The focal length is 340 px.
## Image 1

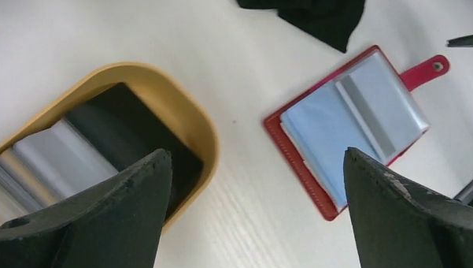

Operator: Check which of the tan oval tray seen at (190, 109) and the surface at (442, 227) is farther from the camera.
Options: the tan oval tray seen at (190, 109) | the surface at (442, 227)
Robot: the tan oval tray seen at (190, 109)
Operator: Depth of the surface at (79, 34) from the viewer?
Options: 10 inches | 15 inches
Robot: 10 inches
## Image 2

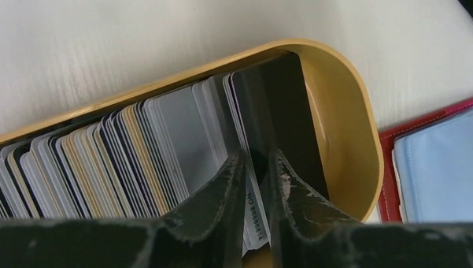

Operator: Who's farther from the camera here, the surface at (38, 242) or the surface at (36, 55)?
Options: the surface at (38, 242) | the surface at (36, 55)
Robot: the surface at (36, 55)
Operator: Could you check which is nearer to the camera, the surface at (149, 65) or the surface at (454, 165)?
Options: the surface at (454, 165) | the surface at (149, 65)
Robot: the surface at (149, 65)
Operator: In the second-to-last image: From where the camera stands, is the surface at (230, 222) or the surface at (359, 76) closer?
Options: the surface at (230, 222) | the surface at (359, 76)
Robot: the surface at (230, 222)
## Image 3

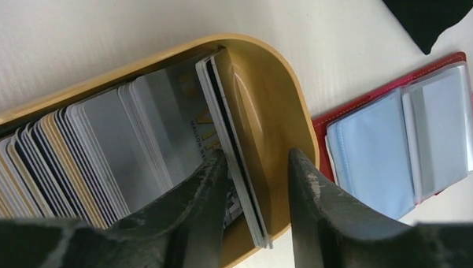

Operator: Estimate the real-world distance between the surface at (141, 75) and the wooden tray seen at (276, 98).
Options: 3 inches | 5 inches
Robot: 3 inches
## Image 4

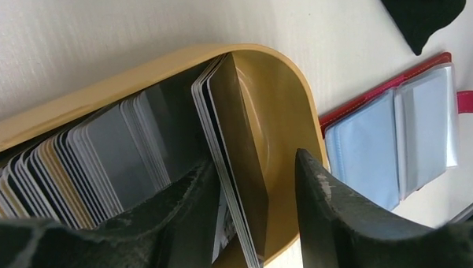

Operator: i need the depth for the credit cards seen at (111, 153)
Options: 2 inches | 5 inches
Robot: 5 inches
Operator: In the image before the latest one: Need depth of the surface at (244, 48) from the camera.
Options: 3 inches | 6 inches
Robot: 6 inches
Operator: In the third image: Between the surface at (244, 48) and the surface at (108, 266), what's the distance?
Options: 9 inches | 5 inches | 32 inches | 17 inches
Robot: 5 inches
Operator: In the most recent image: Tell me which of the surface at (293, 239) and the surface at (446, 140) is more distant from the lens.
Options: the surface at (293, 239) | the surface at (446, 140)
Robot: the surface at (446, 140)
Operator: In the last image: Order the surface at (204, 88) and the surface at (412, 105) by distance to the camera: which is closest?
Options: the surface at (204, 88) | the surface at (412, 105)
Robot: the surface at (204, 88)
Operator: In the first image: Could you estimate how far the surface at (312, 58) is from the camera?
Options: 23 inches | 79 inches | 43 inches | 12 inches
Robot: 12 inches
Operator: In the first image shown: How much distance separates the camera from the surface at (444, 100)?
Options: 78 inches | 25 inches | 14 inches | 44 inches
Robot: 14 inches
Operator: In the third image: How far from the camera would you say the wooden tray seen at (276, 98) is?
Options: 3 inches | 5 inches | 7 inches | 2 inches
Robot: 7 inches
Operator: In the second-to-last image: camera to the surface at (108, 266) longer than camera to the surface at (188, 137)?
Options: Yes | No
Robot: No
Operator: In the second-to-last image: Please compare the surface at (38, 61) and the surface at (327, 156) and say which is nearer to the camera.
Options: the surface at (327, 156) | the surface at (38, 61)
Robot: the surface at (38, 61)
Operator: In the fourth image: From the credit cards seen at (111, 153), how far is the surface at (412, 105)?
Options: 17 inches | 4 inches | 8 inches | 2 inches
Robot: 8 inches
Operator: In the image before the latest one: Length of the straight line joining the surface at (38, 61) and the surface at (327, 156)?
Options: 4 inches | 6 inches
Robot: 6 inches
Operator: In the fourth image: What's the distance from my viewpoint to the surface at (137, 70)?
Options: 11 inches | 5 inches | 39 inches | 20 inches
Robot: 5 inches
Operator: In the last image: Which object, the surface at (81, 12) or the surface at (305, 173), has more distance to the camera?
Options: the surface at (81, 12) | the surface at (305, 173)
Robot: the surface at (81, 12)
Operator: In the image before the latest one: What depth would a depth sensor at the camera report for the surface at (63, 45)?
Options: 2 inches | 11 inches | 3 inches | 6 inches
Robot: 6 inches
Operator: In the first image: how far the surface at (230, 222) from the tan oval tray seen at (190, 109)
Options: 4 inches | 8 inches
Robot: 4 inches
